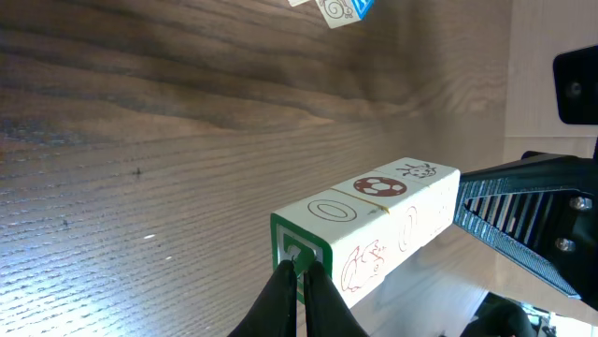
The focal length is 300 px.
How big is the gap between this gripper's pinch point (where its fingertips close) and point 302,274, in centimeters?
0.5

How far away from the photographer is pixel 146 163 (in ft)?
0.522

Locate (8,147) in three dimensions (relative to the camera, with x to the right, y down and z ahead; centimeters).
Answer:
(-11.8, -0.9, 12.2)

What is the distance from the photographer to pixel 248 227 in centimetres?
20.9

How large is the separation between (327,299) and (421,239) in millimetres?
76

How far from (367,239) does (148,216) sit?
0.396 feet

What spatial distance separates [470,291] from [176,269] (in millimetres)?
656

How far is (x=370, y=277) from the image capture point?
0.106m

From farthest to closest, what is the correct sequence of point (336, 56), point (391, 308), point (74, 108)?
point (391, 308), point (336, 56), point (74, 108)

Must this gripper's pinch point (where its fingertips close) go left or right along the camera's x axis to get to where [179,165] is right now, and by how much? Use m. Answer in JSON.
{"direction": "left", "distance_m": 0.068}

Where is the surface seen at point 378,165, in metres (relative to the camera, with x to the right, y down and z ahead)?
(0.083, -0.004, 0.324)

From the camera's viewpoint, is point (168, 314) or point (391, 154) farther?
point (391, 154)

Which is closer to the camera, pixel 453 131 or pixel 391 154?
pixel 391 154

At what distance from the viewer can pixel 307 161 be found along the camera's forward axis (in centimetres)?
24.5

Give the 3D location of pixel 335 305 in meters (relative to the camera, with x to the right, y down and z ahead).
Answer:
(0.007, 0.029, 0.065)

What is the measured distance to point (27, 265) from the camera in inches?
5.07

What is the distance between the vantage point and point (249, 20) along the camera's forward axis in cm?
19.5

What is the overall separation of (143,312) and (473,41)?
57.8 cm

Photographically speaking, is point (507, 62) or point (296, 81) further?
point (507, 62)

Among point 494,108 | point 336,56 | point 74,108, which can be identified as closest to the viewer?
point 74,108

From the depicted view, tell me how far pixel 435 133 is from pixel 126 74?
0.388 meters

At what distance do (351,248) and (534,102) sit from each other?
2.527 feet

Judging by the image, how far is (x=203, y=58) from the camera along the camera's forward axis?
17.6cm

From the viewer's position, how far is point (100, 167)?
14.4cm

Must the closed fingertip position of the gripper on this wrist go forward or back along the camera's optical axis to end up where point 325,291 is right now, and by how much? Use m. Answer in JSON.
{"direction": "back", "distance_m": 0.023}

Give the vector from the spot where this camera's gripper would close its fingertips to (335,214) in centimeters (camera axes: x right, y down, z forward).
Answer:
(1.3, -1.8, 1.0)

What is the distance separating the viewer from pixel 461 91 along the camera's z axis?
0.479 metres
